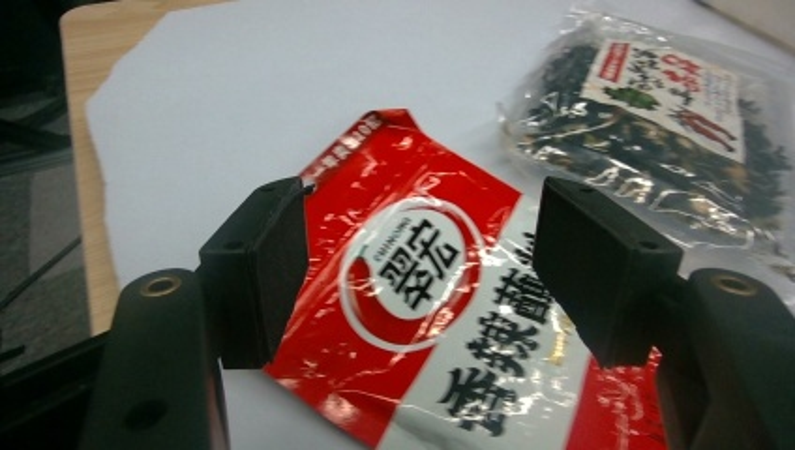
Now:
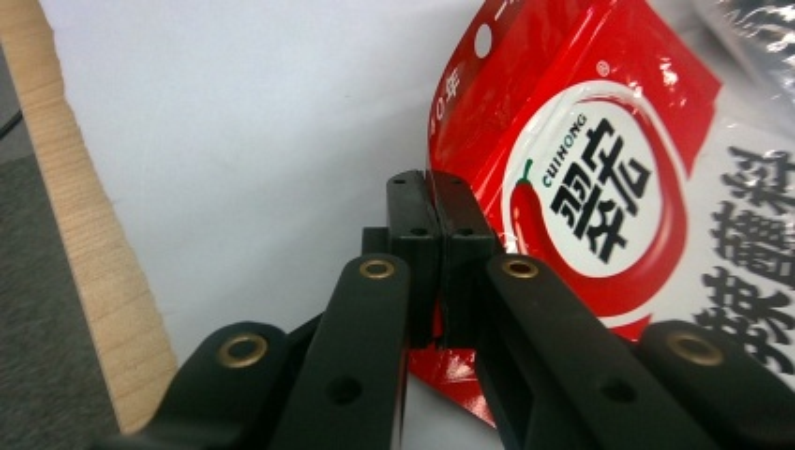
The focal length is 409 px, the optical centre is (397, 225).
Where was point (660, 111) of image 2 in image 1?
[470, 214]
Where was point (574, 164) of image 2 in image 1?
[400, 247]
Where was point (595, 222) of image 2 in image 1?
[411, 284]
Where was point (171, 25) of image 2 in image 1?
[170, 177]
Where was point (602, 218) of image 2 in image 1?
[417, 281]
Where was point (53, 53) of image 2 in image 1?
[104, 196]
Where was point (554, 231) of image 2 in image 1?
[378, 289]
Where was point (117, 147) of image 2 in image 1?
[127, 247]
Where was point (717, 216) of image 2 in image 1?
[503, 278]
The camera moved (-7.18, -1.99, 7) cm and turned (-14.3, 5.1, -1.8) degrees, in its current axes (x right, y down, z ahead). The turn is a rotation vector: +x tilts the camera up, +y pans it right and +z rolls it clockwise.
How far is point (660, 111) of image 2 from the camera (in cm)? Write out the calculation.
Same point in image 1: (470, 214)
Lens distortion: small
Corrected for the turn = (470, 214) rotated by (14.3, -5.1, 1.8) degrees = (437, 112)
Shift in x = 437 − 660 = -223 px
Pixels from centre = 437 − 397 = 40 px
Depth = (focal length × move right − pixels from centre × move ahead) / shift = (409 × (-7.18) − 40 × 7) / (-223) = (-2936.62 − 280) / (-223) = -3216.62 / (-223) = 14.4 cm
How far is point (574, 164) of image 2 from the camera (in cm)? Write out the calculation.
Same point in image 1: (400, 247)
Lens distortion: small
Corrected for the turn = (400, 247) rotated by (14.3, -5.1, 1.8) degrees = (364, 143)
Shift in x = 364 − 574 = -210 px
Pixels from centre = 364 − 397 = -33 px
Depth = (focal length × move right − pixels from centre × move ahead) / shift = (409 × (-7.18) − (-33) × 7) / (-210) = (-2936.62 − (-231)) / (-210) = -2705.62 / (-210) = 12.9 cm
